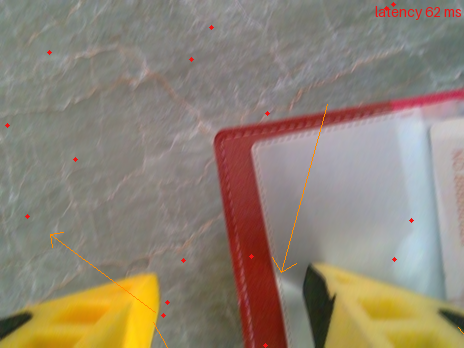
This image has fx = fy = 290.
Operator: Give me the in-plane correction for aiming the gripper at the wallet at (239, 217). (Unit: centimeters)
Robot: 0.2 cm right, then 1.6 cm up
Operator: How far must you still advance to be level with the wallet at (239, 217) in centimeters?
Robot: approximately 1.3 cm
